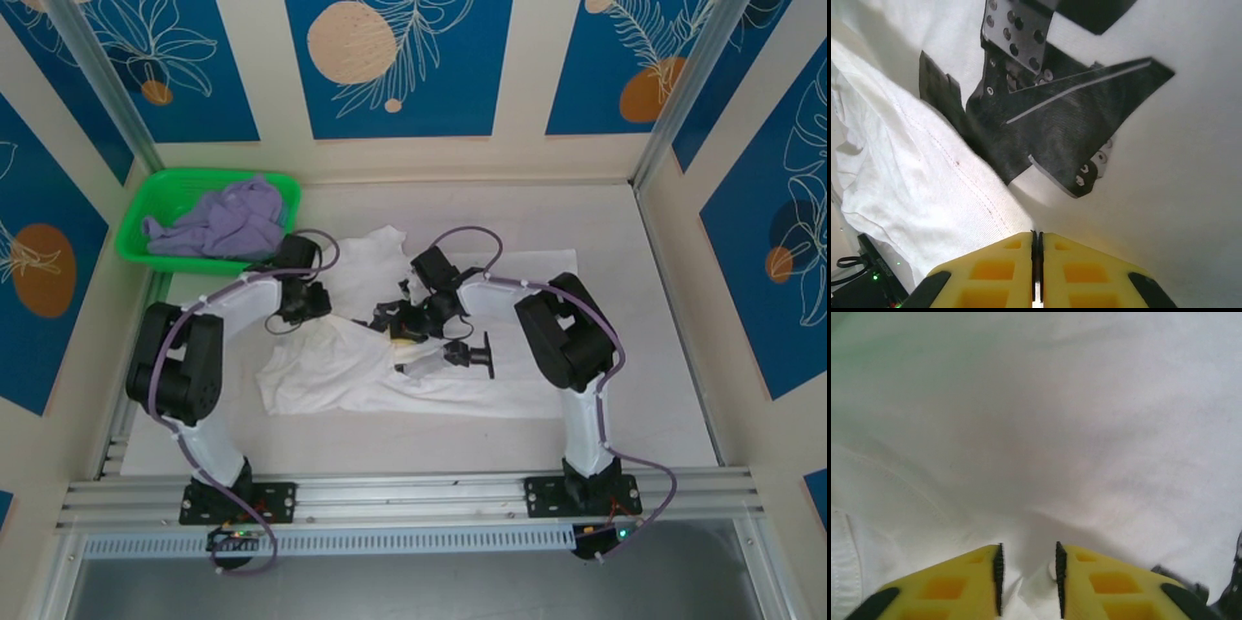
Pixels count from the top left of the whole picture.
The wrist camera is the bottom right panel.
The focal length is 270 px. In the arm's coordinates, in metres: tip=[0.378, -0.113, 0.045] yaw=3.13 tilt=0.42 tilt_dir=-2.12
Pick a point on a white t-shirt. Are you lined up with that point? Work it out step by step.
White t-shirt: pixel (1031, 418)
Where the gripper would land: (1017, 533)
Error right in the picture ≈ 0.006 m
Error up in the picture ≈ 0.050 m
Picture right, in the arm's axes = (cos(yaw), sin(yaw)) = (cos(3.13), sin(3.13)) = (-1.000, 0.012)
Picture up, in the arm's axes = (-sin(yaw), cos(yaw)) = (-0.012, -1.000)
Move = error right · picture right + error up · picture up = 0.006 · (-1.000, 0.012) + 0.050 · (-0.012, -1.000) = (-0.007, -0.050) m
New position = tip + move = (0.378, -0.113) + (-0.007, -0.050) = (0.371, -0.163) m
Length of the move = √((-0.007)² + (-0.050)²) = 0.050 m
Lined up (within 0.02 m)? 0.050 ≥ 0.02, so no
